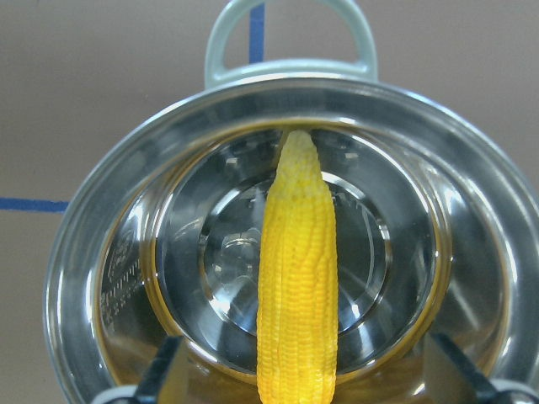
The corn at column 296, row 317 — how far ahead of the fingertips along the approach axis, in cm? The forward distance from the fingertips along the gripper's pointing direction to the corn at column 296, row 317 is 6.2 cm.
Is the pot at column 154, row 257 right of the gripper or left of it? Relative to the end effector, the pot at column 154, row 257 falls on the left.
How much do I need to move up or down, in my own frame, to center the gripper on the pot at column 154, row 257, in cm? The vertical component of the pot at column 154, row 257's offset from the gripper axis, in the wrist image, is 1.1 cm up.
